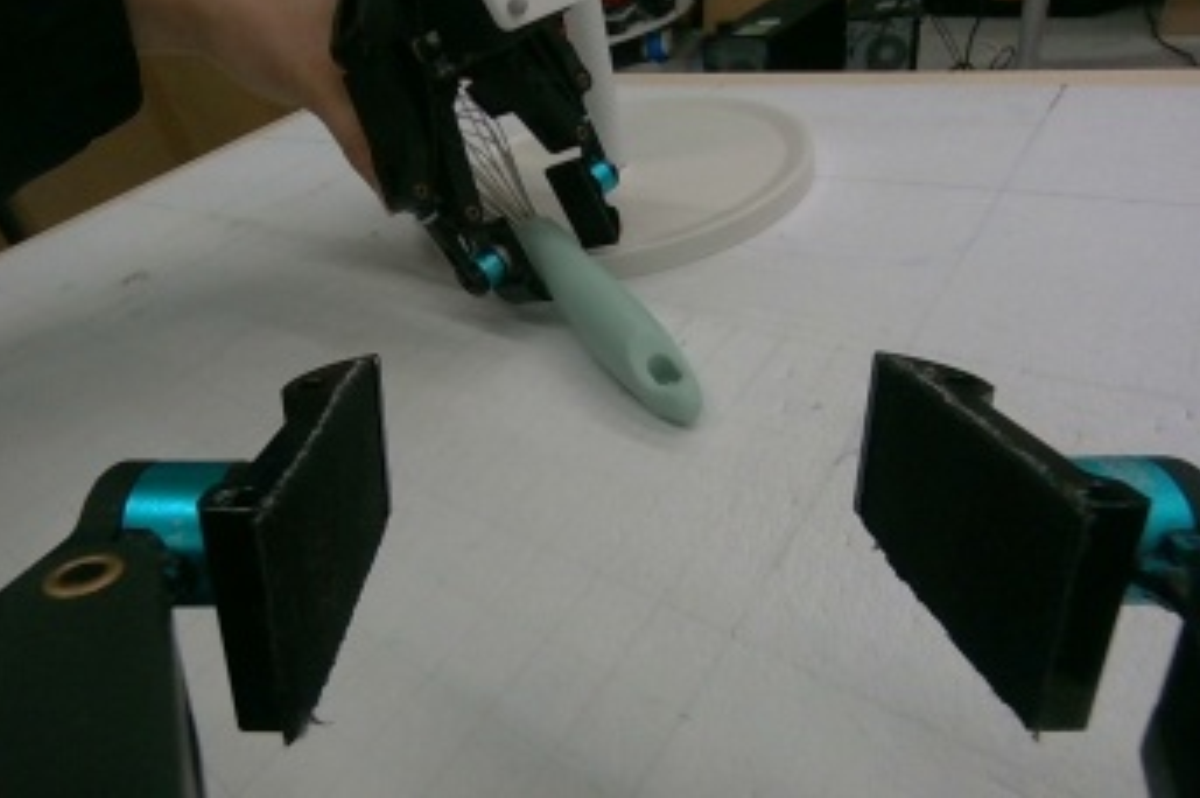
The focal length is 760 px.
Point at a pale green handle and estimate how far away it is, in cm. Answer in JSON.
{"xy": [624, 337], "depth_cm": 26.3}
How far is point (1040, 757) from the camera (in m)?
0.150
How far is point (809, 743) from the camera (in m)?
0.162
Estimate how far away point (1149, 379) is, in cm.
22.2
